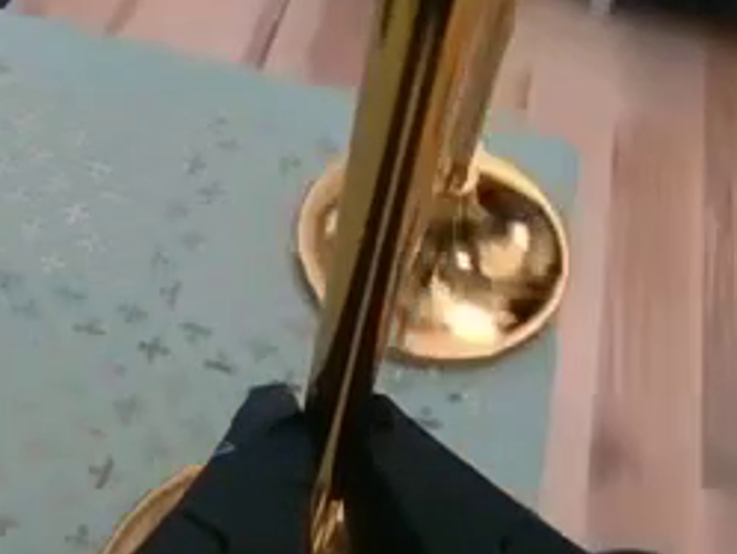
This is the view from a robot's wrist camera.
Question: Could you estimate how far the surface at (628, 395) is from the camera? Answer in a sentence.
Answer: I'd say 411 mm.

Question: Estimate the camera's range to the surface at (587, 90). Tell me briefly.
Answer: 511 mm.

Question: Estimate depth: the surface at (466, 244). Answer in a sentence.
Answer: I'd say 231 mm.

Question: At what distance from the camera does the surface at (691, 271) appear? Tell me briefly.
Answer: Approximately 453 mm.

Question: Give the depth of the surface at (670, 395) relative to the camera. Answer in a sentence.
Answer: It's roughly 413 mm from the lens.

Question: Is the surface at (415, 522) more than 30 mm from where the picture was taken? (yes/no)
Answer: Yes

Question: For this image, determine the depth of the surface at (685, 351). Tell me briefly.
Answer: 427 mm.

